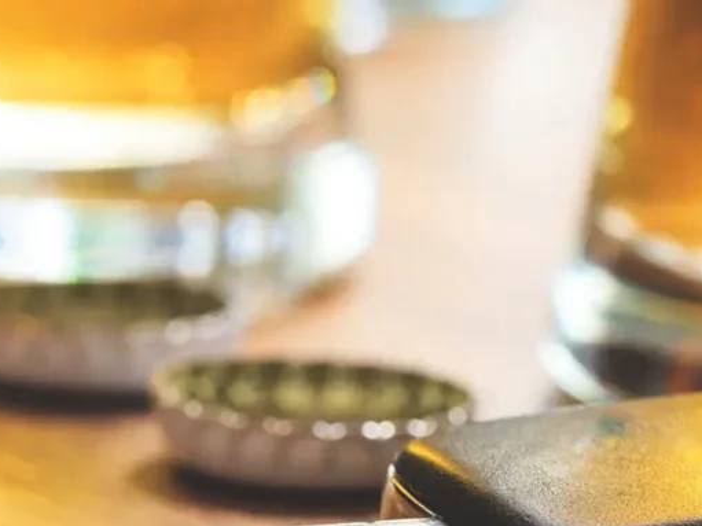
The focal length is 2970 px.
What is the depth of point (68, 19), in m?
0.391
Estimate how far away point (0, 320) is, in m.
0.326
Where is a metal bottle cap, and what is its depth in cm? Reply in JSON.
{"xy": [300, 420], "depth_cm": 29.2}
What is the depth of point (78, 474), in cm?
30.1
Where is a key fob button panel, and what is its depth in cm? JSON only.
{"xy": [657, 512], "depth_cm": 22.9}
